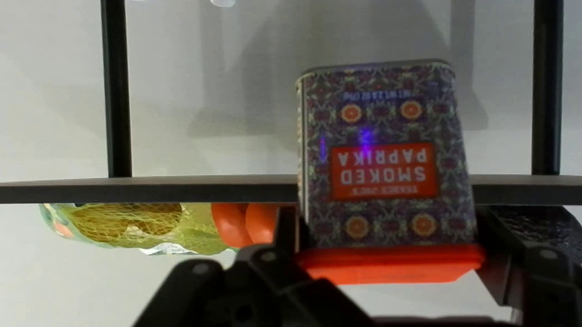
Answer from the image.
Query: Pick the netted bag @ x=123, y=225 as your reference: is the boxy Smoked Paprika tin @ x=385, y=190 to the left or to the right in the frame?
Result: Right.
Query: Does the boxy Smoked Paprika tin @ x=385, y=190 stay within the width that fits between gripper fingers opened to 24 millimeters? Yes or no?
Result: No.
Query: would the boxy Smoked Paprika tin @ x=385, y=190 travel farther from the camera or closer to it on its way to the netted bag @ x=123, y=225?
Result: Farther.
